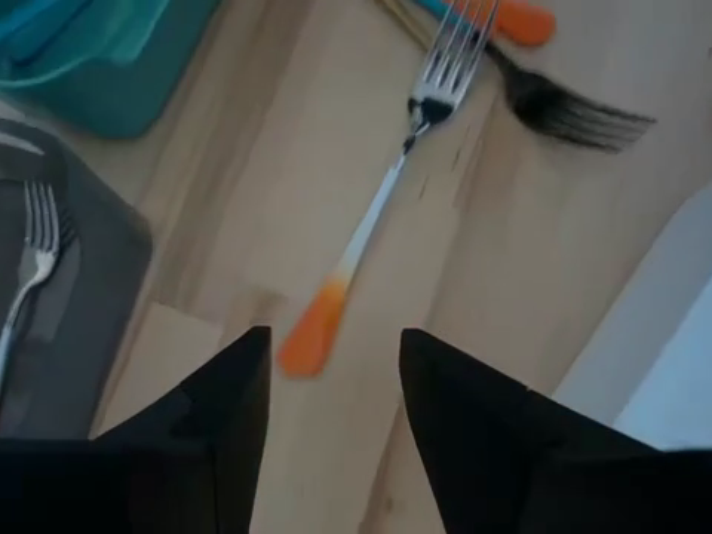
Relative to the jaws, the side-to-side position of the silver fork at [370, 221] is 1 in to the right.
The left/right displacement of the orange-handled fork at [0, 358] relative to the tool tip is 7 in to the left.
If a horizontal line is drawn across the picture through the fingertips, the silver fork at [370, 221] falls above it.
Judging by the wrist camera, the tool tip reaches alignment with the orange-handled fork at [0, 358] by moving down.
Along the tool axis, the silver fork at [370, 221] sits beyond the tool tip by 5 in.
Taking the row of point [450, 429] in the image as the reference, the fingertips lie above it.
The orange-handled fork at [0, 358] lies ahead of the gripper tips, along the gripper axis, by 5 in.
